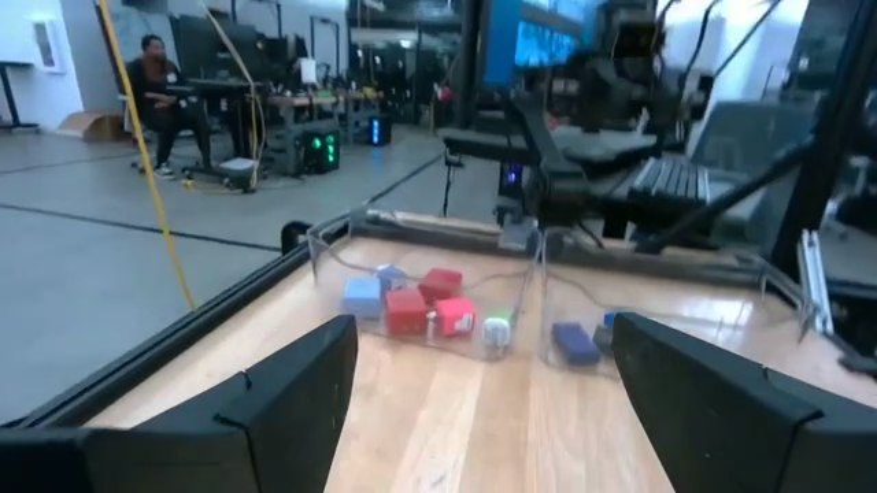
left or right from the jaws to the red block at (406,303): left
fingertip-to-blue block at (361,303) lateral offset: left: 101 mm
